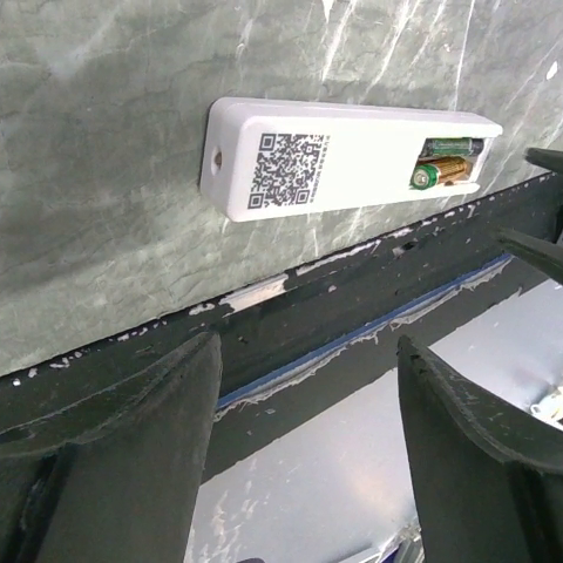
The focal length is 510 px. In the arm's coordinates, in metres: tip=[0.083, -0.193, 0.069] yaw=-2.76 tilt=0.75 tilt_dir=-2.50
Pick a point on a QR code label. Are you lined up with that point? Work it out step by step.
QR code label: pixel (290, 153)
Spot straight below the gripper: (196, 246)
Offset right in the image ≈ 0.027 m
Offset up in the image ≈ 0.037 m
Image right, in the arm's axes = (cos(yaw), sin(yaw)) = (cos(-2.76), sin(-2.76)) = (-0.928, -0.372)
Image up, in the arm's axes = (-sin(yaw), cos(yaw)) = (0.372, -0.928)
Move = offset right × image right + offset up × image up = 0.027 × (-0.928, -0.372) + 0.037 × (0.372, -0.928) = (-0.011, -0.044) m
Goal = tip + move = (0.083, -0.193) + (-0.011, -0.044) = (0.072, -0.237) m
Length of the move = √((-0.011)² + (-0.044)²) = 0.045 m
Lined up (within 0.02 m)? 0.045 ≥ 0.02, so no
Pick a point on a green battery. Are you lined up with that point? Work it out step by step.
Green battery: pixel (438, 147)
Spot straight below the gripper: (196, 246)
Offset right in the image ≈ 0.107 m
Offset up in the image ≈ 0.013 m
Image right, in the arm's axes = (cos(yaw), sin(yaw)) = (cos(-2.76), sin(-2.76)) = (-0.928, -0.372)
Image up, in the arm's axes = (-sin(yaw), cos(yaw)) = (0.372, -0.928)
Move = offset right × image right + offset up × image up = 0.107 × (-0.928, -0.372) + 0.013 × (0.372, -0.928) = (-0.094, -0.052) m
Goal = tip + move = (0.083, -0.193) + (-0.094, -0.052) = (-0.011, -0.245) m
Length of the move = √((-0.094)² + (-0.052)²) = 0.107 m
Lined up (within 0.02 m)? 0.107 ≥ 0.02, so no
